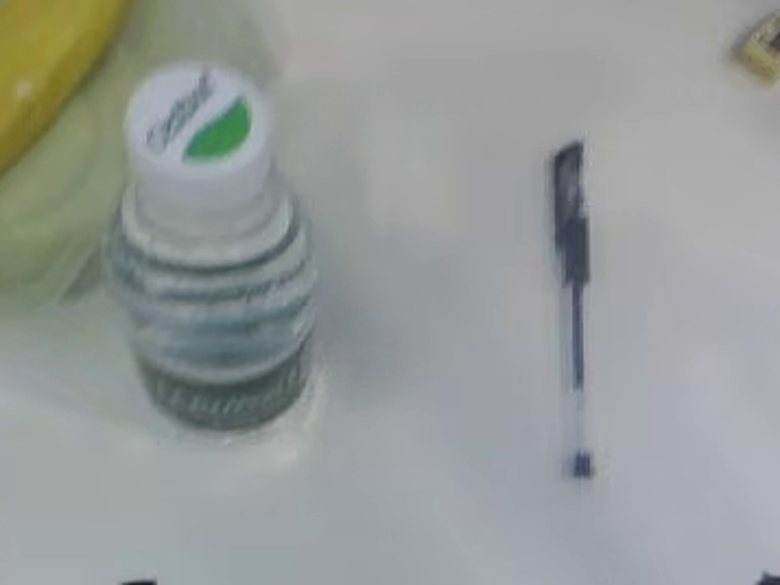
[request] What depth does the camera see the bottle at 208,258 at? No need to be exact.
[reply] 27 cm
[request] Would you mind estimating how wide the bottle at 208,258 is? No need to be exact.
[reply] 5 cm
